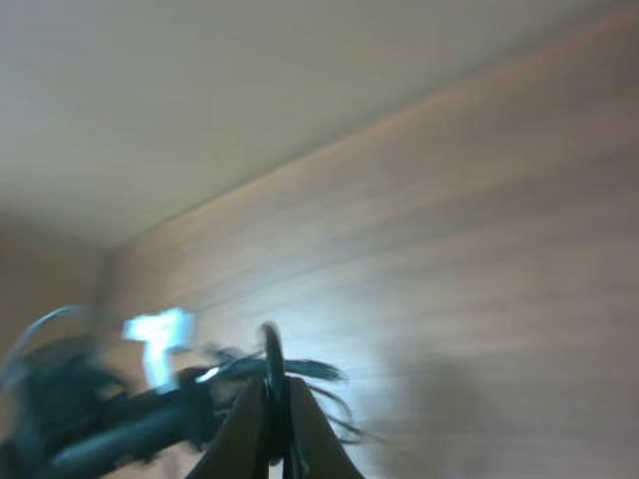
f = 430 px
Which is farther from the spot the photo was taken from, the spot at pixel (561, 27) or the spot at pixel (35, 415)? the spot at pixel (561, 27)
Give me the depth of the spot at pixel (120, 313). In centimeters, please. 98.5 cm
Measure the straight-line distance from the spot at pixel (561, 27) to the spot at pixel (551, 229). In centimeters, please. 27.8 cm
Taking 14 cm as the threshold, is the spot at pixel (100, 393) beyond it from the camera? yes
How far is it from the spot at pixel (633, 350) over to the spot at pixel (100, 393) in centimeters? 47.6 cm
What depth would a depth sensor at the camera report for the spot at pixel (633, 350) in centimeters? 42.3 cm
